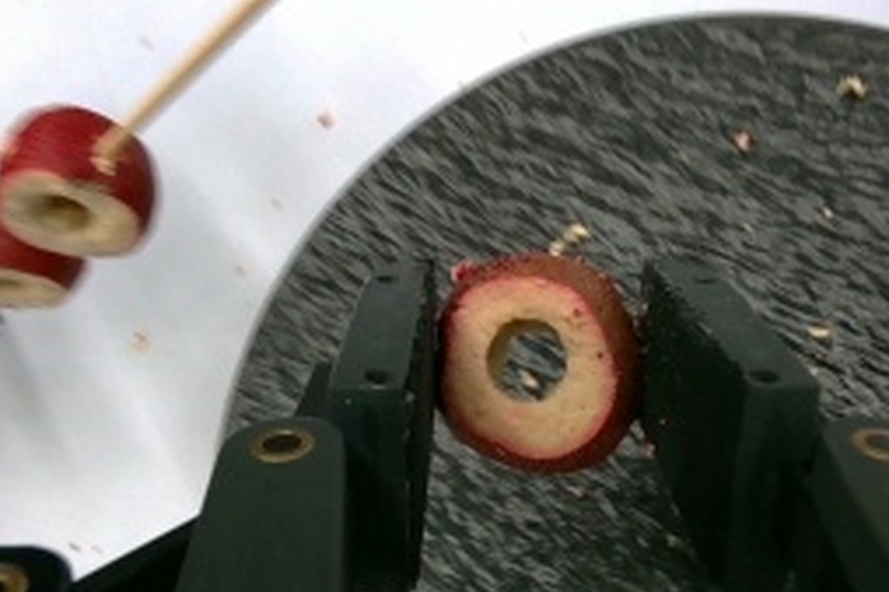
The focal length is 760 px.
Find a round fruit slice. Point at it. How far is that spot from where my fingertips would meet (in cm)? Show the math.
Where the fingertips would meet: at (534, 324), depth ≈ 11.2 cm
Round fruit slice: at (523, 292), depth ≈ 8.6 cm
Forward = object depth - fingertip depth = 8.6 - 11.2 = -2.6 cm
Right of the fingertips ≈ -0.3 cm
Down from the fingertips ≈ -0.5 cm
Total distance = √(forward² + right² + down²) = √((-2.6)² + (-0.3)² + (-0.5)²) = 2.7 cm
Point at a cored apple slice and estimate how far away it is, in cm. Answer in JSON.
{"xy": [75, 204], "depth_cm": 14.2}
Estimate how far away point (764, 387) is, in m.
0.07
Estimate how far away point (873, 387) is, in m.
0.15
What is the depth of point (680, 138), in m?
0.18
